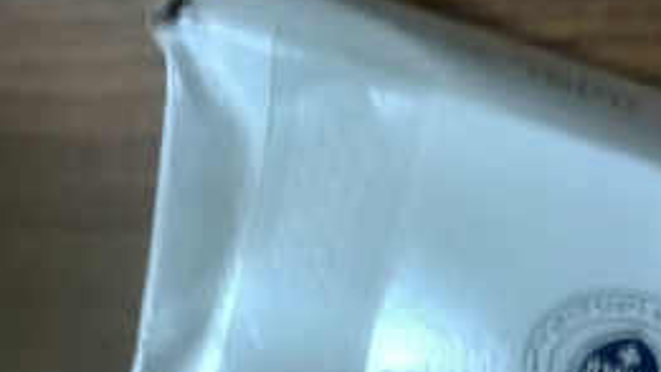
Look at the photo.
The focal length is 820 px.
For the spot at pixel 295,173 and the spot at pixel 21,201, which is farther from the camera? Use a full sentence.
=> Ranking the spot at pixel 295,173 and the spot at pixel 21,201 by depth, the farther comes out as the spot at pixel 21,201.
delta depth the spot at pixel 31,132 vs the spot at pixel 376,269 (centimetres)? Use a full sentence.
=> Subtracting the depth of the spot at pixel 376,269 from that of the spot at pixel 31,132 gives 3.5 centimetres.
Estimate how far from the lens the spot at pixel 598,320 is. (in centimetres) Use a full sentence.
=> The z-distance from the camera to the spot at pixel 598,320 is 9.6 centimetres.
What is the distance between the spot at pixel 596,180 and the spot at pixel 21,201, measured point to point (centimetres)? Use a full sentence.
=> The direct distance between the spot at pixel 596,180 and the spot at pixel 21,201 works out to 9.8 centimetres.
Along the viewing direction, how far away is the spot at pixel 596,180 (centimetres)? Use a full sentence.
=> The camera is separated from the spot at pixel 596,180 by 9.1 centimetres.
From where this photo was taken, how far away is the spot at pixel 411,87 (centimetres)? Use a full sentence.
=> Seen from the camera, the spot at pixel 411,87 lies at a depth of 9.5 centimetres.
